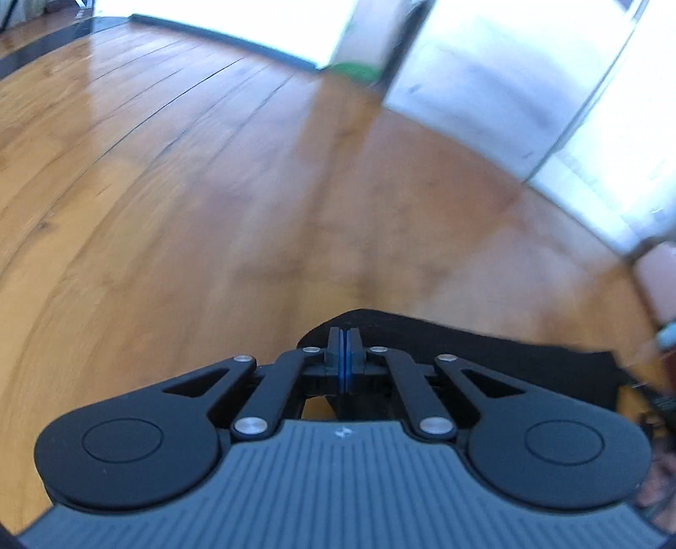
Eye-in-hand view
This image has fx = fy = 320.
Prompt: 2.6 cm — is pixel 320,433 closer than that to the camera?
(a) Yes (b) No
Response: b

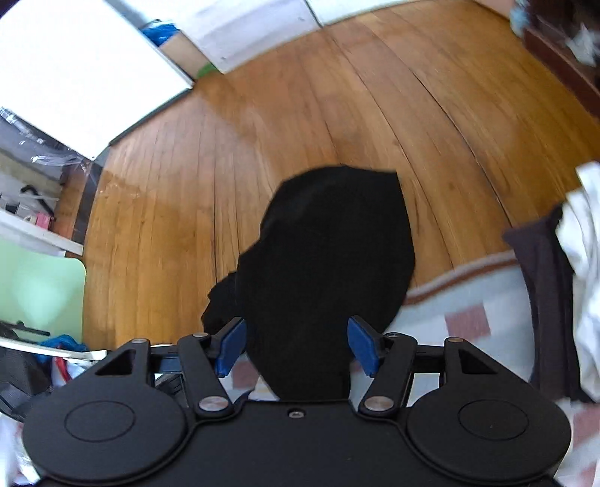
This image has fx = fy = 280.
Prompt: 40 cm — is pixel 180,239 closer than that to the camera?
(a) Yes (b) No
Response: b

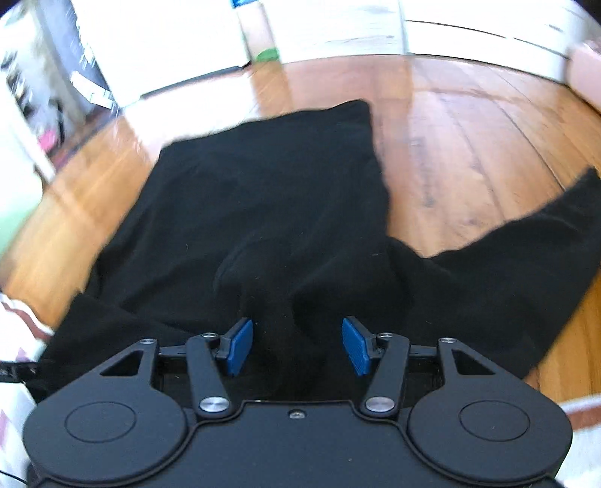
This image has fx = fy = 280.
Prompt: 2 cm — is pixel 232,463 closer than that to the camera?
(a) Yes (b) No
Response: b

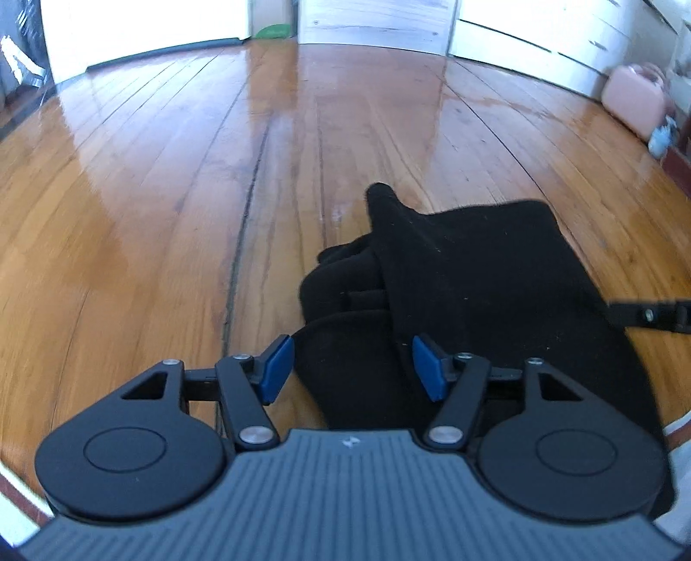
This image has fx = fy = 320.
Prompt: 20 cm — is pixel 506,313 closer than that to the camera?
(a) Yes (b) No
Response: a

